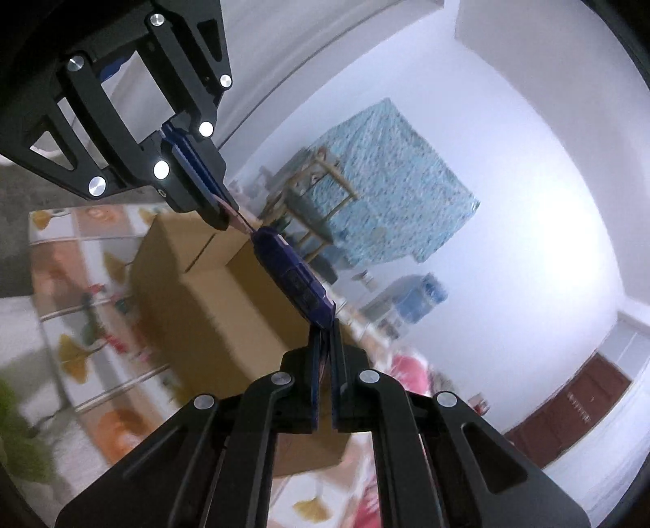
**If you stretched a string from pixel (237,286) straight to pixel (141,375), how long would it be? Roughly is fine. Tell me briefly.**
Roughly 261 millimetres.

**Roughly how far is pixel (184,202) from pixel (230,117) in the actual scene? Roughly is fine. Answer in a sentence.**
They're about 1643 millimetres apart.

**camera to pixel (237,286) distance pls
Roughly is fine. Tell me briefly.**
Somewhere near 446 millimetres.

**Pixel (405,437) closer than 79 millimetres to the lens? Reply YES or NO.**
YES.

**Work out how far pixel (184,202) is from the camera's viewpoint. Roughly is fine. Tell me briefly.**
Approximately 125 millimetres.

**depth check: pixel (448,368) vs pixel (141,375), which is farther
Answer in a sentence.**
That's pixel (448,368).

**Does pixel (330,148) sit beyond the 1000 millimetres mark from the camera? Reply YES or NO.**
YES.

